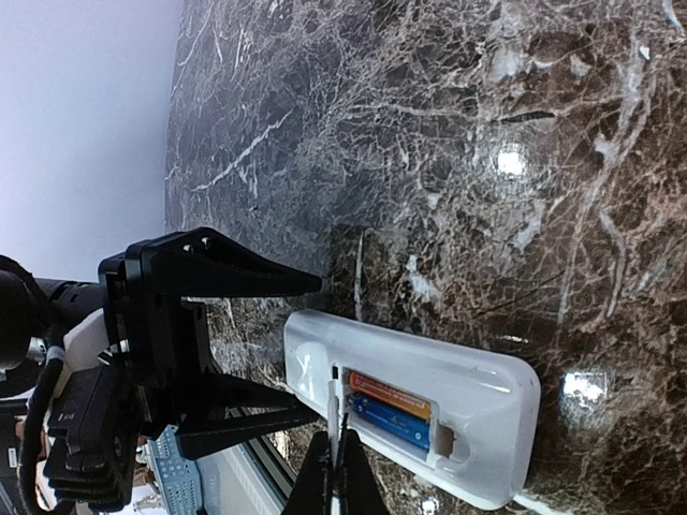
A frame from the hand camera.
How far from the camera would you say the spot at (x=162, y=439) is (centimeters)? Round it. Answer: 65
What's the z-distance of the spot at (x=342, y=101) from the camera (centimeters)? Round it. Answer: 16
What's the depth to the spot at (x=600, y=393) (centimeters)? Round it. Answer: 7
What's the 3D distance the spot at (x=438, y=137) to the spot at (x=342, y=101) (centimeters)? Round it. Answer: 6
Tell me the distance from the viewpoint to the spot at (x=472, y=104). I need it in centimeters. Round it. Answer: 10
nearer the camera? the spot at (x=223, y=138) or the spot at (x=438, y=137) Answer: spot at (x=438, y=137)
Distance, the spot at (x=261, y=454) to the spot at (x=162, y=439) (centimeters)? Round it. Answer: 52
